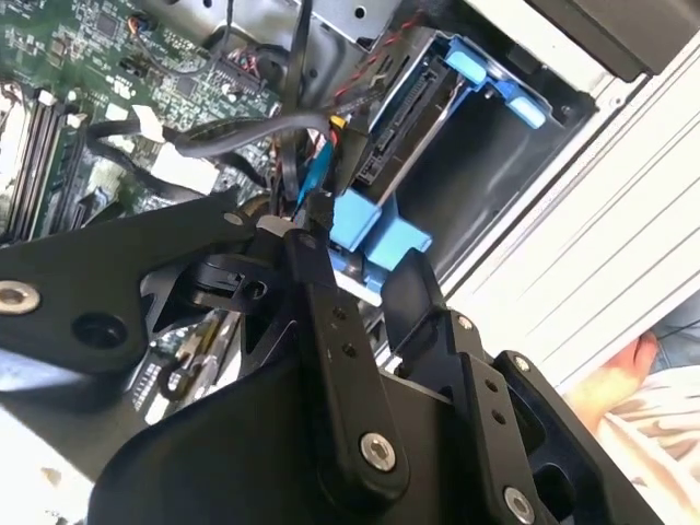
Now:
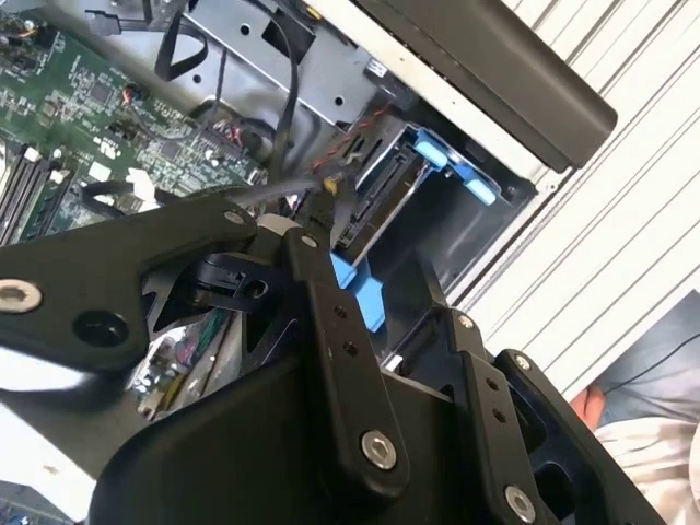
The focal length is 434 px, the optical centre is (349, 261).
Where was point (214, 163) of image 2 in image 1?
[232, 98]
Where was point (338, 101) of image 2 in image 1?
[359, 12]
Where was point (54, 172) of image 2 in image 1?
[70, 116]
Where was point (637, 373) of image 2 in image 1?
[697, 318]
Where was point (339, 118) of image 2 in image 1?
[361, 34]
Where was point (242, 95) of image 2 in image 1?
[257, 18]
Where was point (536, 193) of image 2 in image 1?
[596, 109]
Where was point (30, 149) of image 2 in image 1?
[43, 92]
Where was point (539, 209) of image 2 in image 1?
[599, 130]
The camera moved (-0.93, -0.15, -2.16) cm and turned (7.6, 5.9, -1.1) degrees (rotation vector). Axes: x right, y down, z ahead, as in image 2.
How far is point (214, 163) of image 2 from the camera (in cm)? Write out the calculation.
Same point in image 1: (232, 98)
Lens distortion: small
Corrected for the turn = (232, 98) rotated by (-7.6, -5.9, 1.1) degrees = (191, 154)
Shift in x = 191 - 214 = -23 px
Pixels from centre = 191 - 349 = -158 px
Depth = (focal length × move right - pixels from centre × move ahead) / shift = (434 × (-0.93) - (-158) × (-2.16)) / (-23) = (-403.62 - 341.28) / (-23) = -744.9 / (-23) = 32.4 cm
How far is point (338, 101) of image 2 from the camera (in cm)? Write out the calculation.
Same point in image 1: (359, 12)
Lens distortion: small
Corrected for the turn = (359, 12) rotated by (-7.6, -5.9, 1.1) degrees = (319, 83)
Shift in x = 319 - 338 = -19 px
Pixels from centre = 319 - 349 = -30 px
Depth = (focal length × move right - pixels from centre × move ahead) / shift = (434 × (-0.93) - (-30) × (-2.16)) / (-19) = (-403.62 - 64.8) / (-19) = -468.42 / (-19) = 24.7 cm
